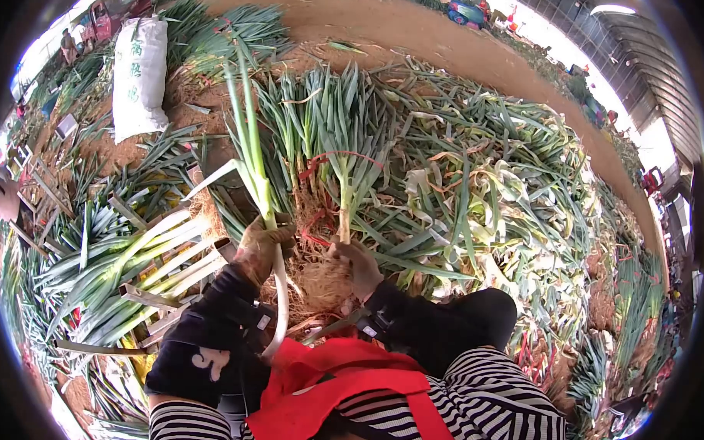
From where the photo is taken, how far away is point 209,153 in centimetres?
92.9

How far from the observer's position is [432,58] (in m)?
1.831

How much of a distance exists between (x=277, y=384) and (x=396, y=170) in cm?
92.3

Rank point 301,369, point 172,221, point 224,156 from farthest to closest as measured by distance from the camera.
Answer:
point 224,156
point 172,221
point 301,369

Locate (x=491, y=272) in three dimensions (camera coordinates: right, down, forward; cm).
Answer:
(54.7, 20.9, 79.9)

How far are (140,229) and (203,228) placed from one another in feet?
0.880

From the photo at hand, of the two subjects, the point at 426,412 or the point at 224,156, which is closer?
the point at 426,412

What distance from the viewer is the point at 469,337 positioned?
1.283 ft

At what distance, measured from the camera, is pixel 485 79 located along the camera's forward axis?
1960 mm

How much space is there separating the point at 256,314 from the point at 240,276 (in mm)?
69

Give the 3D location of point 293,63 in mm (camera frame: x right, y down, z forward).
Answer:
(-395, -1067, 1320)

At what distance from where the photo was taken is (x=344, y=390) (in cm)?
22.1

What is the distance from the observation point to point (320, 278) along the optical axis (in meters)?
0.437

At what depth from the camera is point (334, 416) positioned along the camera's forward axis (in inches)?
7.90

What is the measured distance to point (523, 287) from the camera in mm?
821

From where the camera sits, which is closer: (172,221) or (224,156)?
(172,221)

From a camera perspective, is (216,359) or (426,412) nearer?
(426,412)

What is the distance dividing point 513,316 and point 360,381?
1.200 ft

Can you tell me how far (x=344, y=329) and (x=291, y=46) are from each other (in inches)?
76.21

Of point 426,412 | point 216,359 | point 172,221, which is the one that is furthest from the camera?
point 172,221

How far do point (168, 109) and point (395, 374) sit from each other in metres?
1.700

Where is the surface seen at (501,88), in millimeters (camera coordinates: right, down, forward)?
(1794, -1552, 2080)

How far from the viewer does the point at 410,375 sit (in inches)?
10.30
